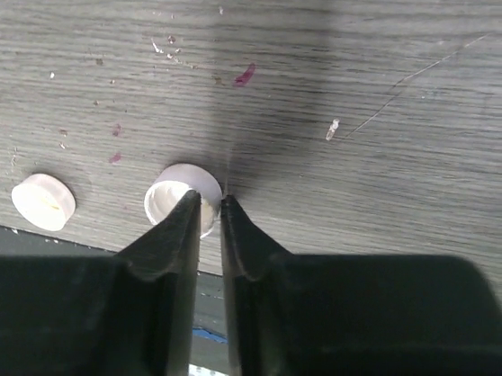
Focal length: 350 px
Q1. If the small round white plastic cap @ (43, 200) tows the white bottle cap @ (179, 178) behind it, which way is the pair heading in the image, left or right?
A1. Left.

Q2. If a grasp were aimed at the exact centre of this view, on which side of the gripper would the small round white plastic cap @ (43, 200) be, right or left?
A2. Left.

